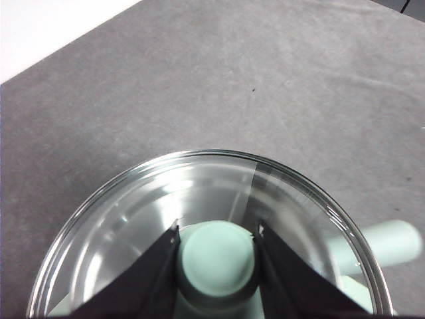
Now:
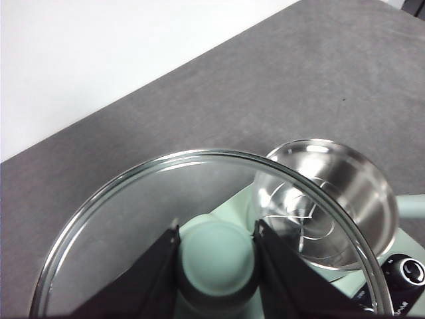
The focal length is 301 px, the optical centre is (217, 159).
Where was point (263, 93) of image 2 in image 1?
[147, 94]
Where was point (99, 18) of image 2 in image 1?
out of view
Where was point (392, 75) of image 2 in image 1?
[308, 51]
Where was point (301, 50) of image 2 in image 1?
[195, 32]
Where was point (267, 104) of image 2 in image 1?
[153, 110]
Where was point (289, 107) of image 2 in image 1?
[184, 110]
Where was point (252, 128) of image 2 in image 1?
[132, 148]
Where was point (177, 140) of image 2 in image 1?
[14, 185]
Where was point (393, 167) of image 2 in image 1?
[325, 172]
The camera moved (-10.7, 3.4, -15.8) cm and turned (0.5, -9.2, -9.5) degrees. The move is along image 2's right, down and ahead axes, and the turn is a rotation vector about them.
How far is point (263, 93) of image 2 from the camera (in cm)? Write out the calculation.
Same point in image 1: (147, 94)
Lens distortion: small
With the camera's turn undone = (147, 94) rotated by (-0.5, 9.2, 9.5) degrees = (207, 92)
Shift in x = 207 - 263 = -56 px
Pixels from centre = 207 - 217 = -10 px
Depth = (focal length · move right - pixels from centre · move ahead) / shift = (301 · (-10.7) - (-10) · (-15.8)) / (-56) = (-3220.7 - 158) / (-56) = -3378.7 / (-56) = 60.3 cm
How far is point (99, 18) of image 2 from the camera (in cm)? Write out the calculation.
Same point in image 1: out of view, so can't triangulate
Estimated depth ≈ 46.6 cm
